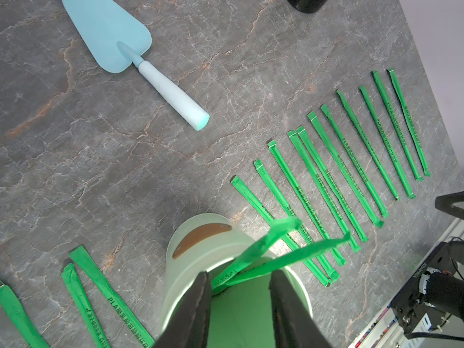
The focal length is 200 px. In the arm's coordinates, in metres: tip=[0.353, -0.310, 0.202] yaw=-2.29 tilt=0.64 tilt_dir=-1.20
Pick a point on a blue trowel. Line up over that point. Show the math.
Blue trowel: pixel (125, 45)
Where the gripper would land: (220, 257)
Offset right in the picture ≈ -0.090 m
Offset up in the picture ≈ 0.210 m
Picture right, in the arm's axes = (cos(yaw), sin(yaw)) = (cos(-2.29), sin(-2.29)) = (-0.659, -0.752)
Picture up, in the arm's axes = (-sin(yaw), cos(yaw)) = (0.752, -0.659)
Move = offset right · picture right + offset up · picture up = -0.090 · (-0.659, -0.752) + 0.210 · (0.752, -0.659) = (0.217, -0.071) m
New position = tip + move = (0.353, -0.310) + (0.217, -0.071) = (0.570, -0.381) m
Distance to move = √(0.217² + (-0.071)²) = 0.228 m
Lined up to begin with (within 0.02 m)? 0.228 ≥ 0.02, so no
